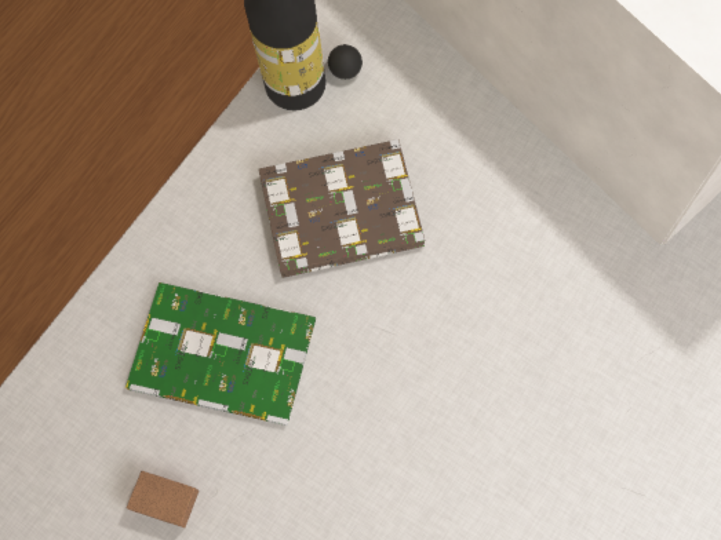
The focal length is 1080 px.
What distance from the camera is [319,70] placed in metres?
1.288

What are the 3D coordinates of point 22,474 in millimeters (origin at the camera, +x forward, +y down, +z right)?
(1213, 223, -366)

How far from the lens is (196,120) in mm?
2257

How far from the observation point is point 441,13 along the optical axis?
1.318m

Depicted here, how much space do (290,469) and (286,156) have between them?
1.235 ft

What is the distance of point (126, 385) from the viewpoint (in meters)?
1.229

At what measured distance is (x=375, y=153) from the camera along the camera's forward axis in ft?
4.239

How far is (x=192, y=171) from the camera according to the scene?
1319 mm

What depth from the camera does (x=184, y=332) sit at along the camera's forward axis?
49.02 inches

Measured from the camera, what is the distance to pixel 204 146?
1.329m

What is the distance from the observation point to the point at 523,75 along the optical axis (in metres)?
1.253

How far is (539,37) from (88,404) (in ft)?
2.106

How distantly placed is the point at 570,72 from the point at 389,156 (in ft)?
0.811

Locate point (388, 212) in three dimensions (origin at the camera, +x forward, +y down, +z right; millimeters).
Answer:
(1268, -67, 32)

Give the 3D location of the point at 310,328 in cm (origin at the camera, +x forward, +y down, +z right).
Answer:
(124.1, 6.7, -5.6)
